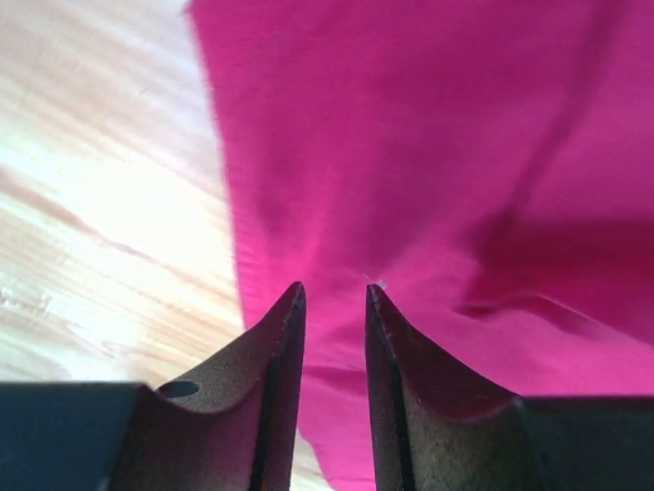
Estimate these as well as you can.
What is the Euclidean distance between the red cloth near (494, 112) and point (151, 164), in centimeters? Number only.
10.3

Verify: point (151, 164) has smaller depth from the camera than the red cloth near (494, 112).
no

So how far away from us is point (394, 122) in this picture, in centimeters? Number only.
12.6

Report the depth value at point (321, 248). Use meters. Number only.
0.164

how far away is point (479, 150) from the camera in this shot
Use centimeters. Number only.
12.6

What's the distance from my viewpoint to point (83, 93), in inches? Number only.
5.5

